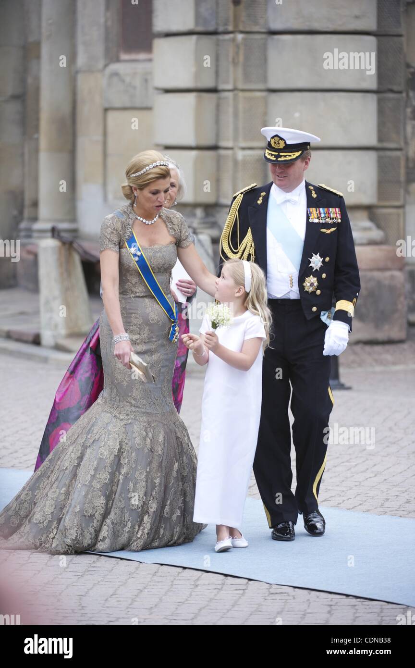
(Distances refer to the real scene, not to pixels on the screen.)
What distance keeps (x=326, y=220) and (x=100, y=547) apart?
1.94 metres

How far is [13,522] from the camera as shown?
12.0 meters

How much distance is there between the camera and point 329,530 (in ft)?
40.4

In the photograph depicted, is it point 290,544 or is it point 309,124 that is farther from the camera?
point 309,124

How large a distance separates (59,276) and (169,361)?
13.0 m

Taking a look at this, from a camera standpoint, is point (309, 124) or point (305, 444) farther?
point (309, 124)

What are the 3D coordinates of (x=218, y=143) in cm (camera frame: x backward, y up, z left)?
(-2548, 197, -12)

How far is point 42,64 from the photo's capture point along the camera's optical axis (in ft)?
108

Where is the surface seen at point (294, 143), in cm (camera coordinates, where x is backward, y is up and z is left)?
(-1170, 90, -41)

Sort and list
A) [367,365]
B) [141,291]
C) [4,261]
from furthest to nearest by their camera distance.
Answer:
1. [4,261]
2. [367,365]
3. [141,291]

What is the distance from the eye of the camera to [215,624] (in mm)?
9406

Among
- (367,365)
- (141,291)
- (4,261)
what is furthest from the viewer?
(4,261)

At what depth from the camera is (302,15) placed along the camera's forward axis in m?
24.3

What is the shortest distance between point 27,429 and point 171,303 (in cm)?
605

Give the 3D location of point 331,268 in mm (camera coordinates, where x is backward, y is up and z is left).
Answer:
(-11883, 317, -598)

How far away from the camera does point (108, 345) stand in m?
11.8

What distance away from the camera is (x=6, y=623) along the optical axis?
7348 mm

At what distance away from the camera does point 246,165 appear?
2516 centimetres

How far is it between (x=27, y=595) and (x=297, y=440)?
2.24 meters

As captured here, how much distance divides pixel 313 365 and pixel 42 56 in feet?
70.5

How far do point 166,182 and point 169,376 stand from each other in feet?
3.44

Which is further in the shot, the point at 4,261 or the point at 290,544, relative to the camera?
the point at 4,261

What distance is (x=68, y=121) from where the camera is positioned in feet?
108
